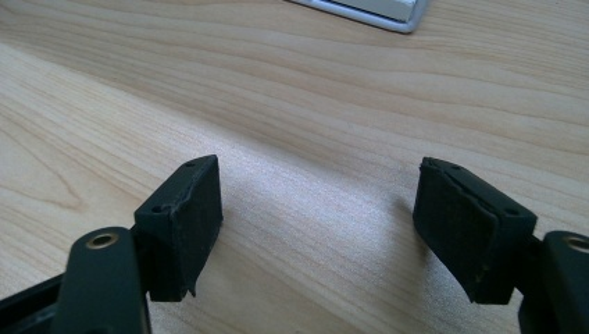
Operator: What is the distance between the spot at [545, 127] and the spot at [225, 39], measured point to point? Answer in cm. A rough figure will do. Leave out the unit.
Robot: 15
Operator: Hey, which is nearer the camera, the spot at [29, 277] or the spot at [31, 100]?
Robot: spot at [29, 277]
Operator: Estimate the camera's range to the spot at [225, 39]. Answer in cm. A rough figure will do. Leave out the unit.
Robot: 15
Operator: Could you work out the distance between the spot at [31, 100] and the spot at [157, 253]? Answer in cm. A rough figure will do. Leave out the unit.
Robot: 12
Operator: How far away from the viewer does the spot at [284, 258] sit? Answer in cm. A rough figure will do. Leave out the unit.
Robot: 10
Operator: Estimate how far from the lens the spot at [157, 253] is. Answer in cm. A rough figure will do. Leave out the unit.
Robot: 6
